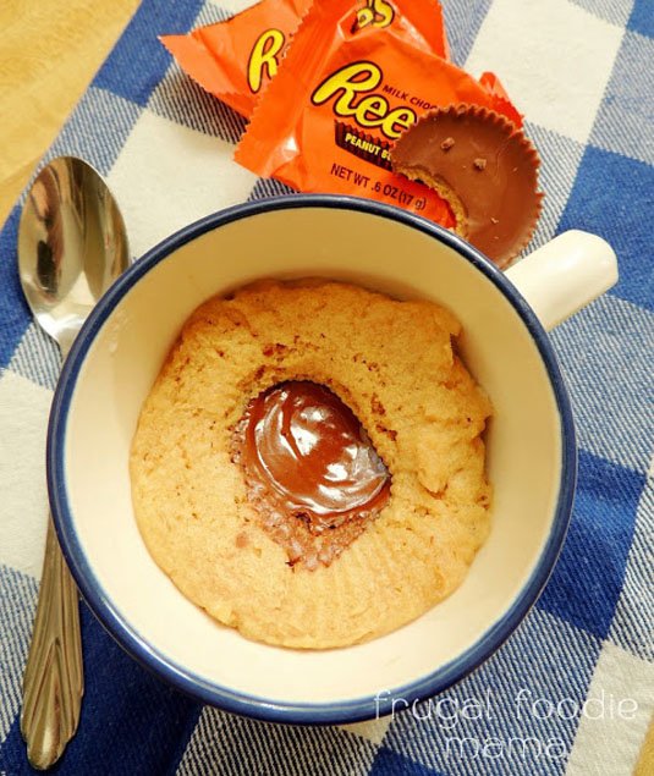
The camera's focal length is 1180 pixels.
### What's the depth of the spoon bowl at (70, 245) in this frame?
30.6 centimeters

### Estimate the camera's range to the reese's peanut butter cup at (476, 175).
30.6 centimeters

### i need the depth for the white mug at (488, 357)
27.4 centimeters

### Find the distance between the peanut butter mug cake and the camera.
29.1 centimeters

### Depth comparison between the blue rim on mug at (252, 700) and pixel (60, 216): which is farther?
pixel (60, 216)

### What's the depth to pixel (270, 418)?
29.0 centimeters

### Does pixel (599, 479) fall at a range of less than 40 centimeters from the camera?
yes

